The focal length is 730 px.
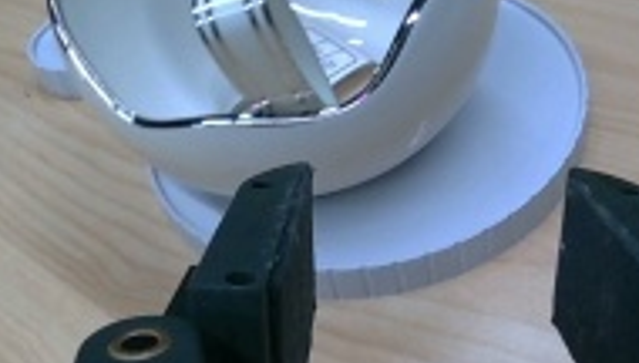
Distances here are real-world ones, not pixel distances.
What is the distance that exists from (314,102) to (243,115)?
0.019 meters

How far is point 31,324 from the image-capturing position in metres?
0.254

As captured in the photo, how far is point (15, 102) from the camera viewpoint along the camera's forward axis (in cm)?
34.7

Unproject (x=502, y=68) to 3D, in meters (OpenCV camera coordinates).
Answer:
(0.071, -0.043, 0.277)

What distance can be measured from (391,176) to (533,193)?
0.157ft

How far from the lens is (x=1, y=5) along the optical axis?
0.416m

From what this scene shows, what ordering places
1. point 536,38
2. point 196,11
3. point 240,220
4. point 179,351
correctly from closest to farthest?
point 179,351
point 240,220
point 196,11
point 536,38

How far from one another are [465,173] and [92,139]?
0.536ft

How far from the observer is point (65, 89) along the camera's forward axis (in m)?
0.337

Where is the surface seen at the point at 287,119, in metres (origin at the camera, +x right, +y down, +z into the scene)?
(-0.008, -0.016, 0.192)

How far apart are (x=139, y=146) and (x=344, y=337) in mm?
83

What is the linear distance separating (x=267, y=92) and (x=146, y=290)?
0.102 meters

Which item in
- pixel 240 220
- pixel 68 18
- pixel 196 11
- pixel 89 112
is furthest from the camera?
pixel 89 112

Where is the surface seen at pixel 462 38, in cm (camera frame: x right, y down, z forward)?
(4.0, -3.9, 20.0)

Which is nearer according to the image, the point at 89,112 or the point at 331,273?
the point at 331,273

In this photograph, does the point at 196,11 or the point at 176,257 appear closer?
the point at 196,11

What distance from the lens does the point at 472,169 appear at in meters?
0.244

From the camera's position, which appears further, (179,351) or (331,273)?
(331,273)

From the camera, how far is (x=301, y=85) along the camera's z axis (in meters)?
0.185

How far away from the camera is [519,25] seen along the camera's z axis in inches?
11.53

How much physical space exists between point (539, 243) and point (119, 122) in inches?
5.31

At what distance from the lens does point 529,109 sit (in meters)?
0.258

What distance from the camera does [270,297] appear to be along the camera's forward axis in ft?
0.254
